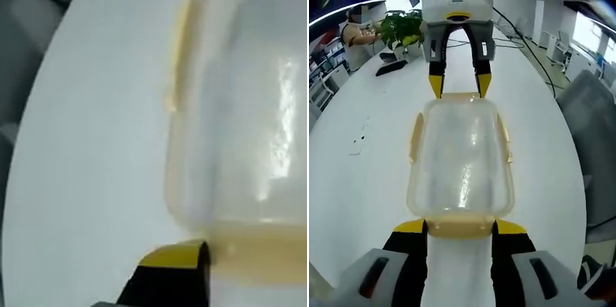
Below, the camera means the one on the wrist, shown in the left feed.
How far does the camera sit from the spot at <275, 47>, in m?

0.17 metres.

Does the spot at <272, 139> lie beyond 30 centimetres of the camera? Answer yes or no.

No.

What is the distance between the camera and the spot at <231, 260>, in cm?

11 centimetres.

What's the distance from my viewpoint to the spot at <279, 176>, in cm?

16 centimetres.

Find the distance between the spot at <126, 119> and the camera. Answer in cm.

27 centimetres.

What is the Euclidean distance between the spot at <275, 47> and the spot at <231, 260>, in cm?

14 centimetres.

